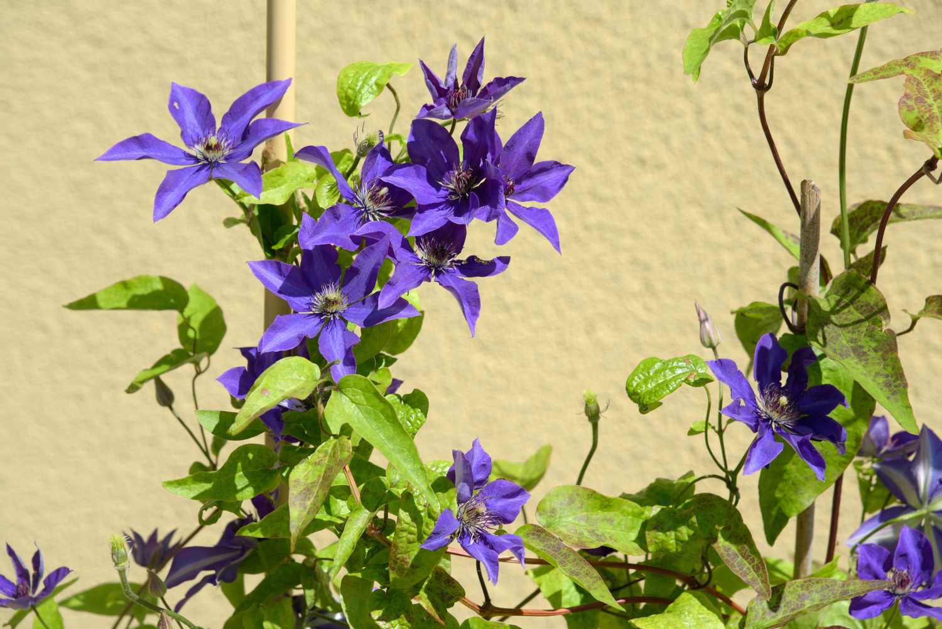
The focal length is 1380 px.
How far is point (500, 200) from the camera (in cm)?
81.3
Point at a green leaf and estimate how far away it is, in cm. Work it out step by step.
Pixel: (793, 472)
Opposite edges: (767, 540), (853, 381)
Apparent size = √((853 - 767)² + (540 - 381)²) = 181 px
True size ≈ 11.8 cm
Depth = focal length · true size / apparent size = 1380 · 11.8 / 181 = 90.0 cm
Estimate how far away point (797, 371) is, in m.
0.896
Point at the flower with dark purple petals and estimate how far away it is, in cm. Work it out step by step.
Pixel: (207, 142)
Opposite edges: (100, 159), (290, 84)
Apparent size = √((290 - 100)² + (159 - 84)²) = 204 px
True size ≈ 12.7 cm
Depth = focal length · true size / apparent size = 1380 · 12.7 / 204 = 85.9 cm
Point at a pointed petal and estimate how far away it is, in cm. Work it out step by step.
Pixel: (148, 151)
Opposite edges: (95, 158), (196, 158)
Apparent size = 196 - 95 = 101 px
True size ≈ 6.2 cm
Depth = focal length · true size / apparent size = 1380 · 6.2 / 101 = 84.7 cm
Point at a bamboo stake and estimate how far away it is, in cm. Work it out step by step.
Pixel: (801, 312)
Opposite edges: (798, 578), (809, 179)
Apparent size = √((809 - 798)² + (578 - 179)²) = 399 px
True size ≈ 25.9 cm
Depth = focal length · true size / apparent size = 1380 · 25.9 / 399 = 89.6 cm
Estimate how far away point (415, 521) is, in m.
0.833
